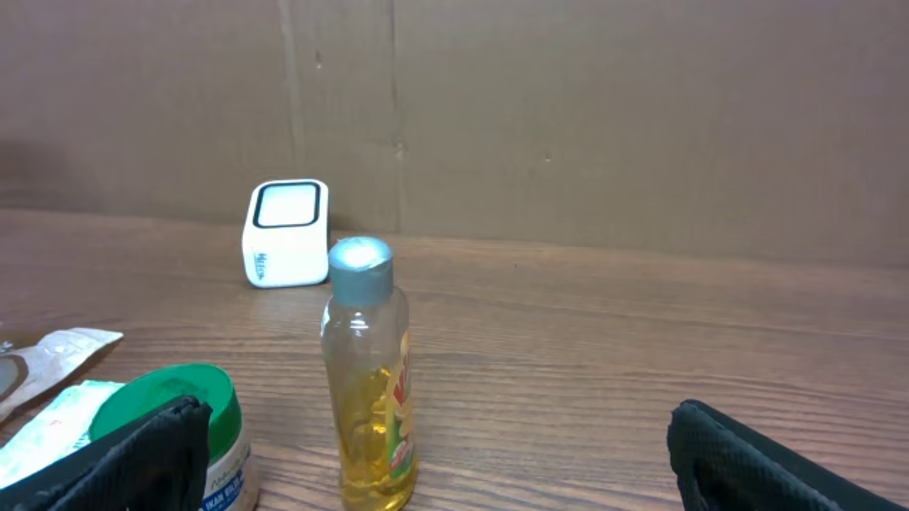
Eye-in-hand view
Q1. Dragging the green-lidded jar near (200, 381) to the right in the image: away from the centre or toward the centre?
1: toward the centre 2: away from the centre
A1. 1

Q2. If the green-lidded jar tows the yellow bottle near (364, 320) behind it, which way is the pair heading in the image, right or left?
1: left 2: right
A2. 1

